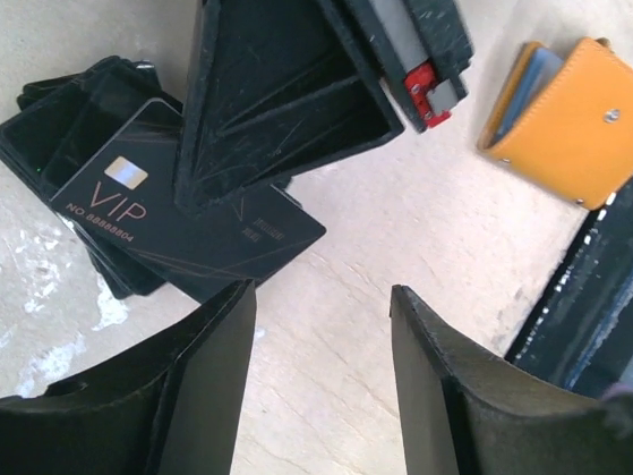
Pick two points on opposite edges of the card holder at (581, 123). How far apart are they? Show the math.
Physical size ≈ 8.3 cm
Opposite edges: (545, 187), (618, 59)
Size in the image = sqrt((618 - 545)^2 + (187 - 59)^2) = 147 px
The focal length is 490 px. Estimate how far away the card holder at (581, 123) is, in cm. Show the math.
Depth = focal length * physical size / size in the image = 490 * 8.3 / 147 = 27.7 cm
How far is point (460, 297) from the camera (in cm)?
31.6
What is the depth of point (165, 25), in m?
0.215
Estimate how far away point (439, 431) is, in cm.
7.6
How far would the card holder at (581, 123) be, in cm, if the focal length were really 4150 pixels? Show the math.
Depth = focal length * physical size / size in the image = 4150 * 8.3 / 147 = 234.3 cm
